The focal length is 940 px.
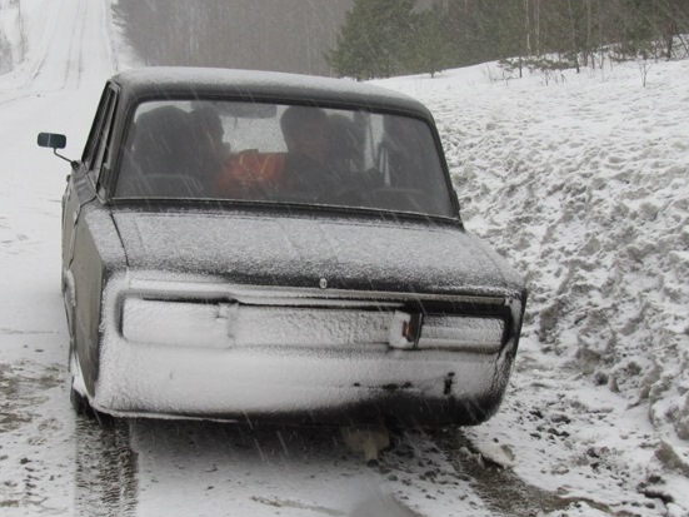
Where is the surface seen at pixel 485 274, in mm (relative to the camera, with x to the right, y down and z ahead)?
(538, 64, 3676)

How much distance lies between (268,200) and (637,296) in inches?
86.5

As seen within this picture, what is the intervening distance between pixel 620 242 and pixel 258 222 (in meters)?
2.70

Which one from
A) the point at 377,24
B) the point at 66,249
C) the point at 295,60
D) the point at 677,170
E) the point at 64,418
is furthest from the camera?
the point at 295,60

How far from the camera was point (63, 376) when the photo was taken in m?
4.61

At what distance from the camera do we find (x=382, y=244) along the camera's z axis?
3805 millimetres

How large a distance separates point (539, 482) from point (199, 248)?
166 cm

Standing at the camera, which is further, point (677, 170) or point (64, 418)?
point (677, 170)

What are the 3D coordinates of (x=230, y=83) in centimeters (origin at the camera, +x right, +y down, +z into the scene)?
(-54, -82, 443)

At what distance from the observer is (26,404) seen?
13.7 ft

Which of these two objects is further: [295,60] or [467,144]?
[295,60]

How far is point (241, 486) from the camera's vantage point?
11.6 ft

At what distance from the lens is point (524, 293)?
146 inches

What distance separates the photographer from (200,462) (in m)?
3.72

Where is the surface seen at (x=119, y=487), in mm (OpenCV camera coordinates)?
(-843, 859, 3444)

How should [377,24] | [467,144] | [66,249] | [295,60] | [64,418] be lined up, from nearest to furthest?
[64,418]
[66,249]
[467,144]
[377,24]
[295,60]

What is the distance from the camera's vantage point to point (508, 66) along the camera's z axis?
77.4 ft

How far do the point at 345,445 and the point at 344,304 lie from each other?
897 mm

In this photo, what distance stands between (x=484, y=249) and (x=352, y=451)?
102cm

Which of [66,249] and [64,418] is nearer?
[64,418]

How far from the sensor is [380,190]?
4.37 m

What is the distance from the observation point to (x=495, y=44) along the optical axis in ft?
108

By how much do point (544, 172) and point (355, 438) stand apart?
13.2 feet
